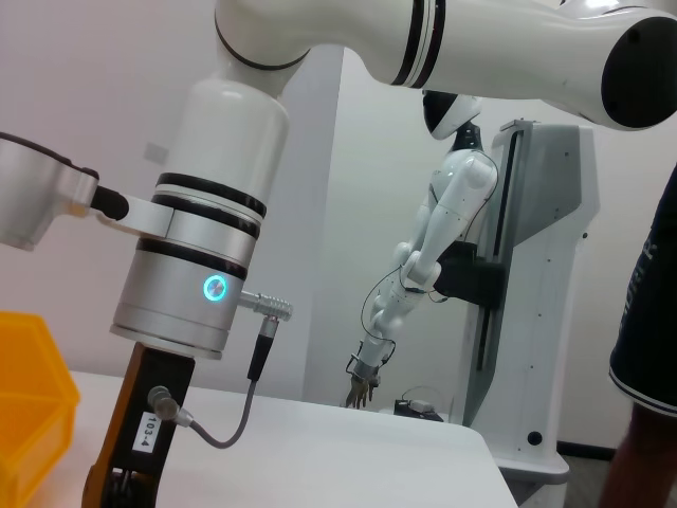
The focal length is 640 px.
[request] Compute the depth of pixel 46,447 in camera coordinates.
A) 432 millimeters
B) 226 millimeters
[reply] A
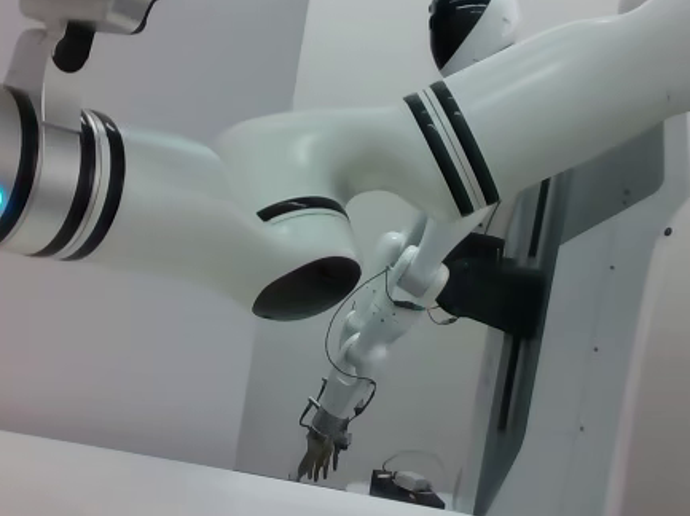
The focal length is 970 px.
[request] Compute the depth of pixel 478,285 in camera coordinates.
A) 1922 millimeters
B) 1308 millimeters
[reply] A
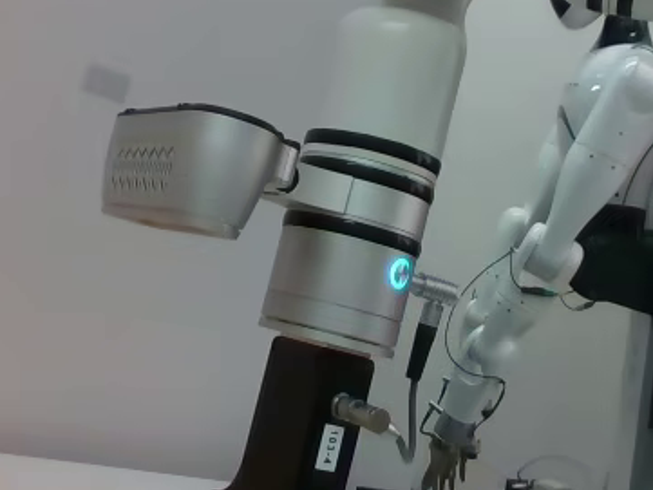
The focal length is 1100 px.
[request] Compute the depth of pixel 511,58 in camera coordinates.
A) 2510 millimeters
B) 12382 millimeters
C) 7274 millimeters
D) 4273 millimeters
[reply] A
